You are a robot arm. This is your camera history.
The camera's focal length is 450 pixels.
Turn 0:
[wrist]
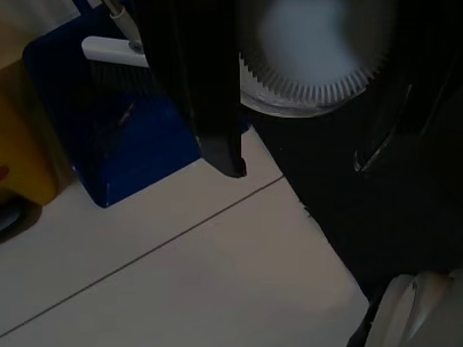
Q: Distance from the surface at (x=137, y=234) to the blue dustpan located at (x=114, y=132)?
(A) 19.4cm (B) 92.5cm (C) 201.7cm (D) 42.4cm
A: A
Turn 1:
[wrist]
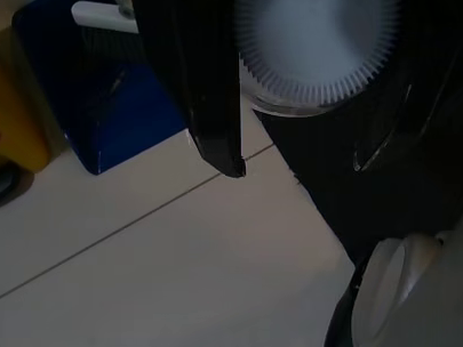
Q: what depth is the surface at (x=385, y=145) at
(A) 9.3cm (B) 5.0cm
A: A
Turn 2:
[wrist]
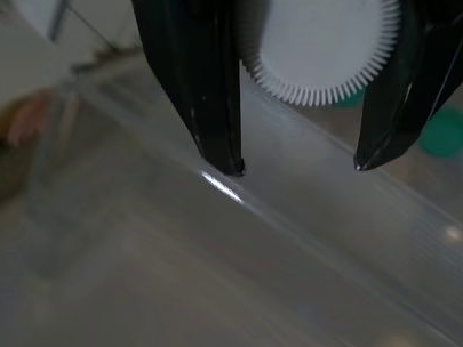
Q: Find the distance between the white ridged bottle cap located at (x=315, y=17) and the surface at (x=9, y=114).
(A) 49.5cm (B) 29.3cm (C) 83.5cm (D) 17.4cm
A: C
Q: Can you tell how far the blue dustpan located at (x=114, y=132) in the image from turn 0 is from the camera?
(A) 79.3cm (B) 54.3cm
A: A
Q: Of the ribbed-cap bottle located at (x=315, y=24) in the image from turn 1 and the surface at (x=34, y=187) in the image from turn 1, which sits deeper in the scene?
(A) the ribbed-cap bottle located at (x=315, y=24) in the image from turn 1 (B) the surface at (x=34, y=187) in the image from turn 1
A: B
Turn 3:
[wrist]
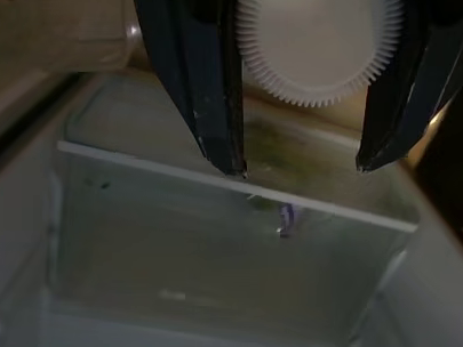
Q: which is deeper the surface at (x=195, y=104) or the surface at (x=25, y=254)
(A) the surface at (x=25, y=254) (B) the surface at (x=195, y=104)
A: A
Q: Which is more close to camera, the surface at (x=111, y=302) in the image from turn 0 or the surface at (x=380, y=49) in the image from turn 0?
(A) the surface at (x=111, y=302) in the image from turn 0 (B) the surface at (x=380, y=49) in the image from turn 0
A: B
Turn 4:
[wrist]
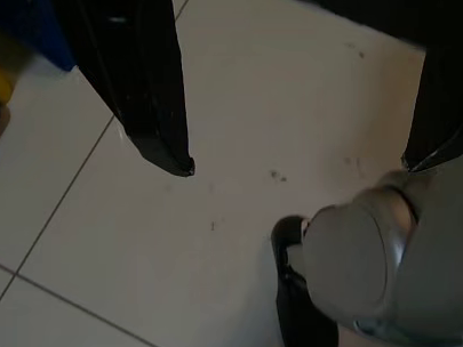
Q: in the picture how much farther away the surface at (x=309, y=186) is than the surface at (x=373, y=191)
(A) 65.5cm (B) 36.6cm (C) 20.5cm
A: B
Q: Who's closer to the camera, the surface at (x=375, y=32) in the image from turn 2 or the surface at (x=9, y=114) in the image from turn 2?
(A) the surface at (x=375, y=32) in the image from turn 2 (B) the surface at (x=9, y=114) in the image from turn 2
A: A
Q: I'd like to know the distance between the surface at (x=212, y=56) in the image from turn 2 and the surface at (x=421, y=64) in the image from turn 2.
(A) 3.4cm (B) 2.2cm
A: A
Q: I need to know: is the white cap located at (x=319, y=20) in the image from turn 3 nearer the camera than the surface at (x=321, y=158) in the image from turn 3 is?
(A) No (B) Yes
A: B
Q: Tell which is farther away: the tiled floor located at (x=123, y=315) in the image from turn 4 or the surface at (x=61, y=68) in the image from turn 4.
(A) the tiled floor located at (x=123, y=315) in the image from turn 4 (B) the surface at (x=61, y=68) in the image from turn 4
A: B
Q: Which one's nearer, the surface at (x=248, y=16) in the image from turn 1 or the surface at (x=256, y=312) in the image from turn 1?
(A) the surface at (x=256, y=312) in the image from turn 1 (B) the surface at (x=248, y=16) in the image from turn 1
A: B
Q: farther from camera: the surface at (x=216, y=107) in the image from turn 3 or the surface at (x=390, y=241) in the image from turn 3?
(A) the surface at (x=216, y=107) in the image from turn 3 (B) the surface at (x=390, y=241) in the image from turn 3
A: B
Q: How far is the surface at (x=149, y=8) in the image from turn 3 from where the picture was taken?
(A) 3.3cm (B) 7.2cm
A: B
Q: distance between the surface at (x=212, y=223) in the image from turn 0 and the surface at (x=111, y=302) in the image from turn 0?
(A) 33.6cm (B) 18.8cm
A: B
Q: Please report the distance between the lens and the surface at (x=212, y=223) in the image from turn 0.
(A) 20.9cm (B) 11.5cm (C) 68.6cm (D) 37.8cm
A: C
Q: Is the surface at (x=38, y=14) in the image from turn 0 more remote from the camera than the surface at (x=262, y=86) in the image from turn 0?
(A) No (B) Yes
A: B
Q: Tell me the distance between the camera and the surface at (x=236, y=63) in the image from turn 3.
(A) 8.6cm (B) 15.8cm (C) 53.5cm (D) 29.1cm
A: A
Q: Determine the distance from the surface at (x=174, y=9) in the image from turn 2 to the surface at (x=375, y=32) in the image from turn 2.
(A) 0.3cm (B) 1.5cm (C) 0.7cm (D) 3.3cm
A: D
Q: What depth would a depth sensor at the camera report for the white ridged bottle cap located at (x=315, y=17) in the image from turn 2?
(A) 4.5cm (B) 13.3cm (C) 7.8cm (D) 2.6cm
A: C
